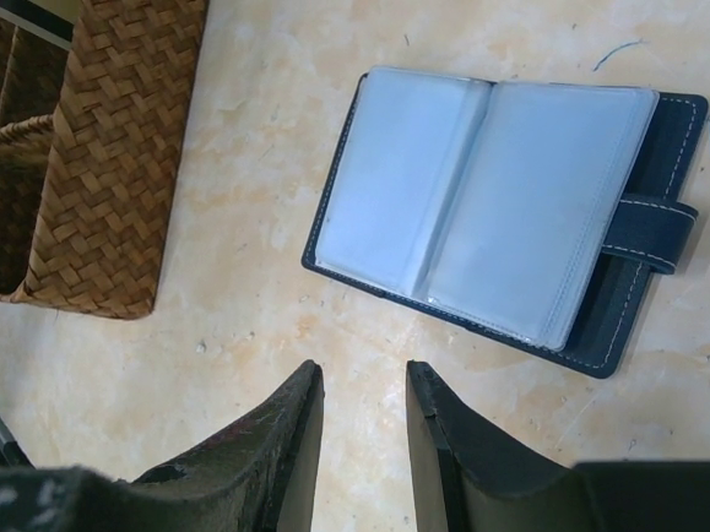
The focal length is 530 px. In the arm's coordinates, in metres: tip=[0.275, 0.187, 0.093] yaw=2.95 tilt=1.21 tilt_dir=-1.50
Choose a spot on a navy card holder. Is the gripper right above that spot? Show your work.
Navy card holder: at (498, 196)
Going straight down, the gripper lands at: (481, 390)
Gap right in the picture: about 0.018 m
Gap up in the picture: about 0.073 m
Picture right, in the arm's axes = (cos(yaw), sin(yaw)) = (cos(2.95), sin(2.95)) = (-0.982, 0.190)
Picture up, in the arm's axes = (-sin(yaw), cos(yaw)) = (-0.190, -0.982)
Move = gap right * picture right + gap up * picture up = 0.018 * (-0.982, 0.190) + 0.073 * (-0.190, -0.982) = (-0.032, -0.068) m
New position = tip + move = (0.275, 0.187) + (-0.032, -0.068) = (0.243, 0.119) m
Length of the move = sqrt((-0.032)^2 + (-0.068)^2) = 0.075 m
Lined up (within 0.02 m)? 0.075 >= 0.02, so no
